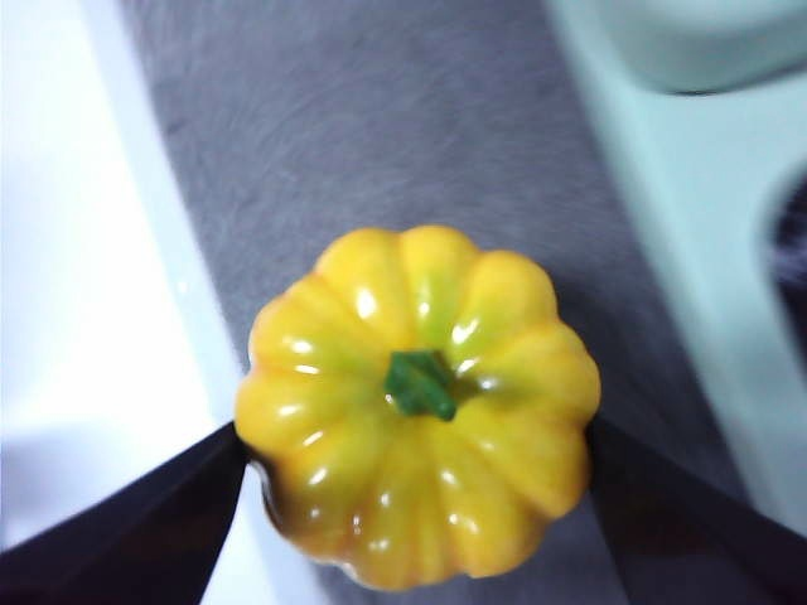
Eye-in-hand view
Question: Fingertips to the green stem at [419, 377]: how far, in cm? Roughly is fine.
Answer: 3cm.

